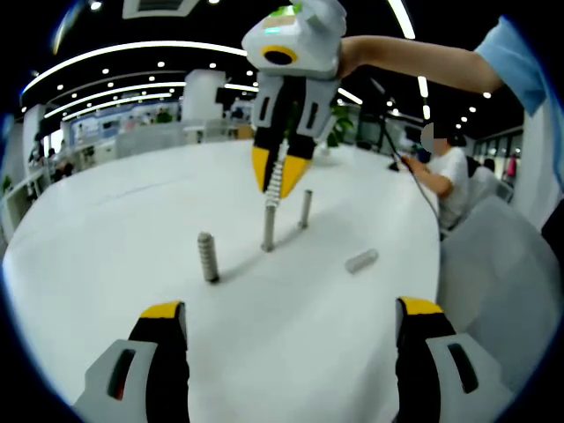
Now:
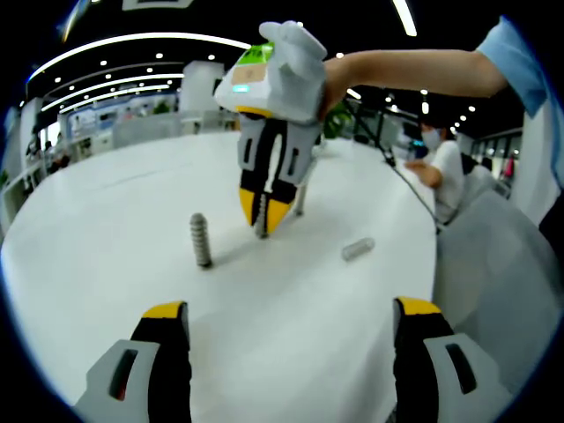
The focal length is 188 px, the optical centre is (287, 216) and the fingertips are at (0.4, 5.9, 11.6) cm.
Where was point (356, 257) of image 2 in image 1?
[360, 268]
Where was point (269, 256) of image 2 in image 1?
[274, 270]
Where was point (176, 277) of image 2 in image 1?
[182, 290]
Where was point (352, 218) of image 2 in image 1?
[357, 228]
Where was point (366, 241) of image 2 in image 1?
[370, 253]
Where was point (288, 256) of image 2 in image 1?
[294, 269]
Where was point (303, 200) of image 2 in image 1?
[308, 210]
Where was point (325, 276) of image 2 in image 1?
[330, 288]
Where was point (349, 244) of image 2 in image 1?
[354, 256]
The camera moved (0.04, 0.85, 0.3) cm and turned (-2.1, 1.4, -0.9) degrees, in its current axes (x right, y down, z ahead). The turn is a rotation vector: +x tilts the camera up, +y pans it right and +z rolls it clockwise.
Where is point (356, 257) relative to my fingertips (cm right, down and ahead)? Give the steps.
In image 1: (360, 268)
Lens distortion: small
With the camera's turn undone = (360, 268) rotated by (2.1, -1.4, 0.9) degrees = (353, 261)
Disparity in y = 261 - 257 = 4 px, too small to triangulate
Depth by eye ~ 21.7 cm
Right of the camera ~ 8.4 cm
Down from the camera ~ 5.1 cm
From the fingertips = (right, down, depth) - fingertips = (8.4, 5.1, 21.7) - (0.4, 5.9, 11.6) = (8.0, -0.8, 10.1) cm
Between the fingers? no
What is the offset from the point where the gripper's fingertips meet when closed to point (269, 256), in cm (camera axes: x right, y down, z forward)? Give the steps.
In image 1: (274, 270)
Lens distortion: small
With the camera's turn undone = (274, 270) rotated by (2.1, -1.4, 0.9) degrees = (269, 262)
Disparity in y = 262 - 256 = 6 px, too small to triangulate
Depth by eye ~ 20.1 cm
Right of the camera = (x - centre x) * depth / focal length = (269 - 287) * 20.1 / 188 = -1.9 cm
Down from the camera = (y - centre y) * depth / focal length = (256 - 216) * 20.1 / 188 = 4.3 cm
From the fingertips = (right, down, depth) - fingertips = (-1.9, 4.3, 20.1) - (0.4, 5.9, 11.6) = (-2.3, -1.6, 8.5) cm
Between the fingers? no
